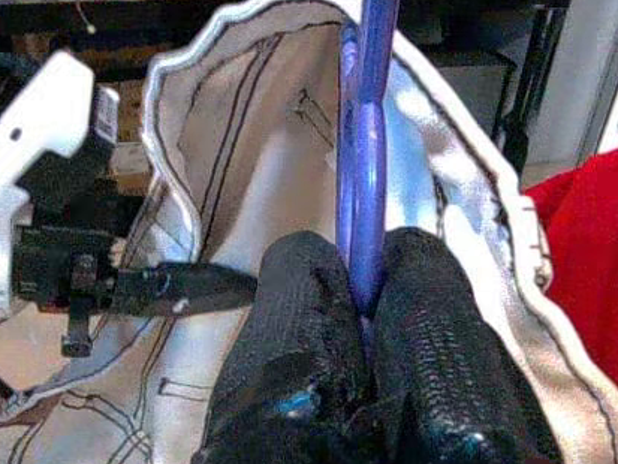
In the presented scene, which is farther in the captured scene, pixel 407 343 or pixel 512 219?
pixel 512 219

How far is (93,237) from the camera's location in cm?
23.7

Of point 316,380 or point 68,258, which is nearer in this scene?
point 316,380

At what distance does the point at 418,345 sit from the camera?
66 mm

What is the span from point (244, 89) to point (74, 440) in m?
0.185

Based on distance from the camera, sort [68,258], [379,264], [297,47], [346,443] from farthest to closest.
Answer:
[68,258] > [297,47] > [379,264] > [346,443]

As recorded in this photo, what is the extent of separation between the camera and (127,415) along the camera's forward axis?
27.0 cm

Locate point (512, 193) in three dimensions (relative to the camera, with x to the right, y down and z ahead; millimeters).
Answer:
(36, -7, 108)

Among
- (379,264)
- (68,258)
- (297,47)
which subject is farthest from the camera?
(68,258)

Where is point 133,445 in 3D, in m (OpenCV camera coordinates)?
(-0.077, 0.093, 0.267)

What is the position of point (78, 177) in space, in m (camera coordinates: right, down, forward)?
(-0.080, -0.019, 0.208)

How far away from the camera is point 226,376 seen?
6.7cm

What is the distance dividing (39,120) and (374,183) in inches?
6.09

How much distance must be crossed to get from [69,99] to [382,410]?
0.545 ft

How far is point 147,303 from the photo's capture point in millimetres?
240

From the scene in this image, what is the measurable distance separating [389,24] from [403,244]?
0.031m

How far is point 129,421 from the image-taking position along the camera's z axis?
269 millimetres

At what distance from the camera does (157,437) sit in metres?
0.265

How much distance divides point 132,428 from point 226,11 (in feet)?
0.650

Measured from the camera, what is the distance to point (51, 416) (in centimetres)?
27.0

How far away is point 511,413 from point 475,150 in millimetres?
60

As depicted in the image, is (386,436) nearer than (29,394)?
Yes

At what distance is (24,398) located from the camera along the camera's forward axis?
26.4 cm
